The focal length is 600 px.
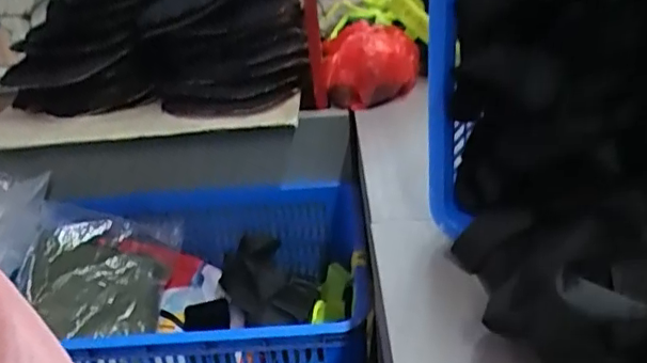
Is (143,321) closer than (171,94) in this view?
Yes

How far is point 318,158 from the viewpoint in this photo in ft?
3.478

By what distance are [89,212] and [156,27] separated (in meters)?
0.347

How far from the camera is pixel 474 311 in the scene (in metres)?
0.580

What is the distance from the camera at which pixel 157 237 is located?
1124mm

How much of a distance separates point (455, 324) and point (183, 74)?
69.7cm

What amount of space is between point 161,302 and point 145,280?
0.056 meters

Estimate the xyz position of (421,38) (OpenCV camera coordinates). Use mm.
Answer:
(186, -271, 1139)

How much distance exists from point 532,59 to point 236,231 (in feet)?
2.301

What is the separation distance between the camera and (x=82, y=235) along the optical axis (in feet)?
3.350

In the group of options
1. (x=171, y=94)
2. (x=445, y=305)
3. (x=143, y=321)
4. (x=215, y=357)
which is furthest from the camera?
(x=171, y=94)

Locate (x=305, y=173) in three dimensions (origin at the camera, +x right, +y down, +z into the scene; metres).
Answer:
(-0.032, -0.014, 1.082)

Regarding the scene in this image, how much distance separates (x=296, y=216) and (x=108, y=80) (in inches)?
17.39

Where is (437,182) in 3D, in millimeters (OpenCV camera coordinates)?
(135, 1, 709)

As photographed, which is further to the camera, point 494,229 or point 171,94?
point 171,94

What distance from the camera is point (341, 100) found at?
105.9 cm

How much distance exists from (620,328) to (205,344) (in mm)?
548

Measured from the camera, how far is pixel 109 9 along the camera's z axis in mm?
1065

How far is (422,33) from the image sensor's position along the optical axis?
114.9 cm

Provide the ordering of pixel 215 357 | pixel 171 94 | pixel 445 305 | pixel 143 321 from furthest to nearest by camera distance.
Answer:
pixel 171 94, pixel 143 321, pixel 215 357, pixel 445 305

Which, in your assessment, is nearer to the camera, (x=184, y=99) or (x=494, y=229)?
(x=494, y=229)

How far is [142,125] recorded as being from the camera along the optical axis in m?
1.097

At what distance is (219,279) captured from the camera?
1106 mm
